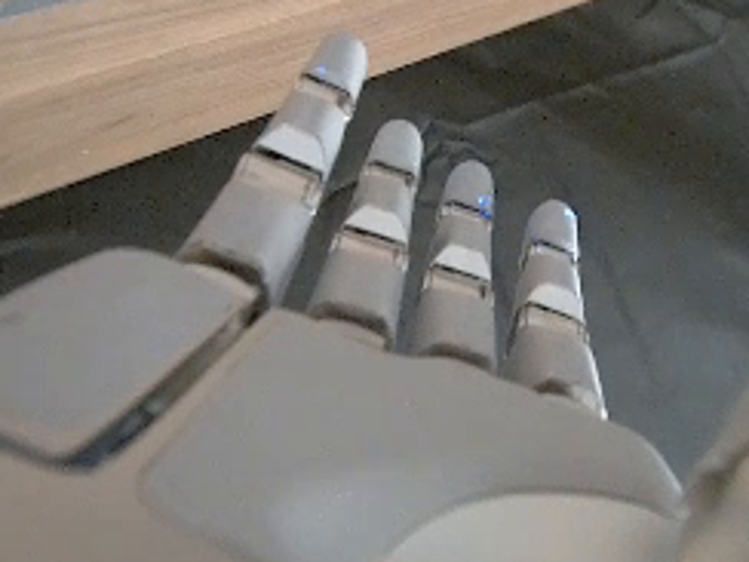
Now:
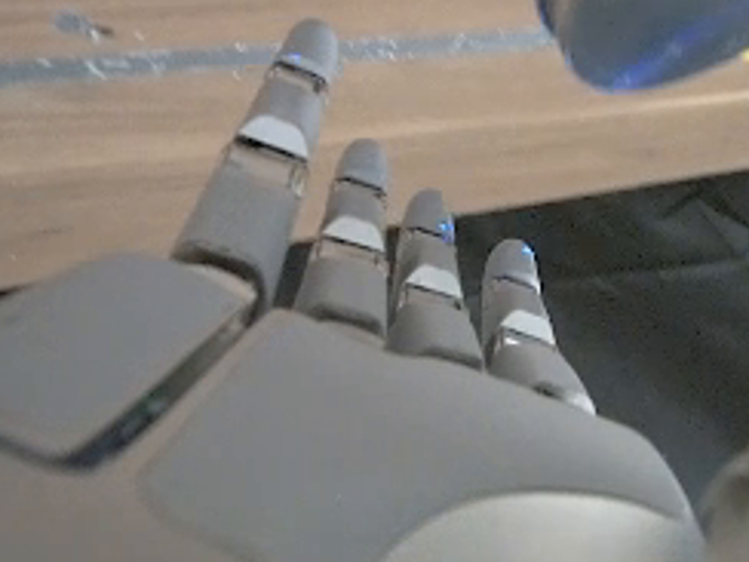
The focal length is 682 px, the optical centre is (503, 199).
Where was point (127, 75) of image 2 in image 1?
out of view
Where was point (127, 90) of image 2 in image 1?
out of view
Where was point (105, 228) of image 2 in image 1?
[162, 111]
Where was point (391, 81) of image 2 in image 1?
out of view
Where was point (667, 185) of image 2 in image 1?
out of view
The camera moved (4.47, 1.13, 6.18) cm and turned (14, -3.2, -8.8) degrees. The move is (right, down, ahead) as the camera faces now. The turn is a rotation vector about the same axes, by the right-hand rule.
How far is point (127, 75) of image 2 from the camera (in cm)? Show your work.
In image 1: out of view, so can't triangulate
Depth by eye: about 32.1 cm
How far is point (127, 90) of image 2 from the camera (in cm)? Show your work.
In image 1: out of view, so can't triangulate
Depth by eye: about 33.1 cm
